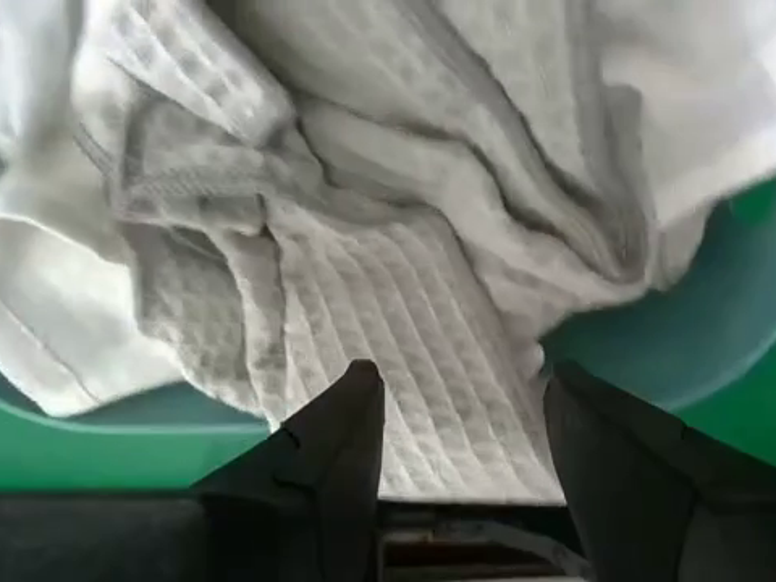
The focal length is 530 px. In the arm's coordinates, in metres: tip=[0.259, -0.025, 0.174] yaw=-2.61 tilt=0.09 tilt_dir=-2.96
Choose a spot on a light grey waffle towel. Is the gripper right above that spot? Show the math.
Light grey waffle towel: pixel (375, 307)
Where the gripper would land: (437, 309)
Offset right in the picture ≈ -0.017 m
Offset up in the picture ≈ -0.002 m
Picture right, in the arm's axes = (cos(yaw), sin(yaw)) = (cos(-2.61), sin(-2.61)) = (-0.862, -0.507)
Picture up, in the arm's axes = (-sin(yaw), cos(yaw)) = (0.507, -0.862)
Move = offset right × picture right + offset up × picture up = -0.017 × (-0.862, -0.507) + (-0.002) × (0.507, -0.862) = (0.014, 0.010) m
Target = tip + move = (0.259, -0.025) + (0.014, 0.010) = (0.273, -0.015) m
Length of the move = √(0.014² + 0.010²) = 0.017 m
Lined up (within 0.02 m)? 0.017 < 0.02, so yes
